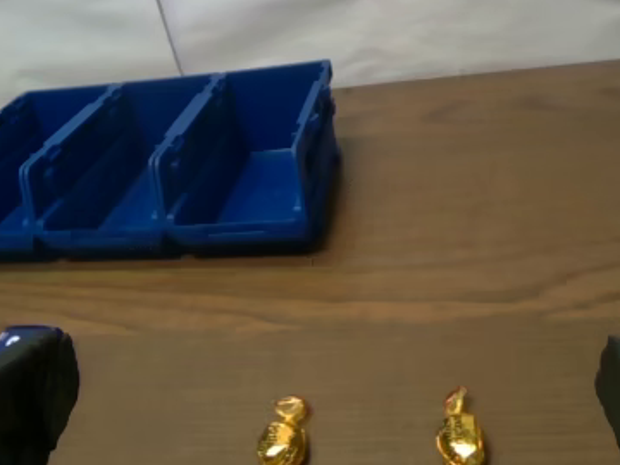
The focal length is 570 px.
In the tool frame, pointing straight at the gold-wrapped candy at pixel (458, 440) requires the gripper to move down.
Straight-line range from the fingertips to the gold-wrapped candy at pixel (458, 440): 174 mm.
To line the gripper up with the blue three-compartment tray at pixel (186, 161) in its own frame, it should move 116 mm left and 114 mm down.
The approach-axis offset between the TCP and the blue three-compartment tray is 278 mm.
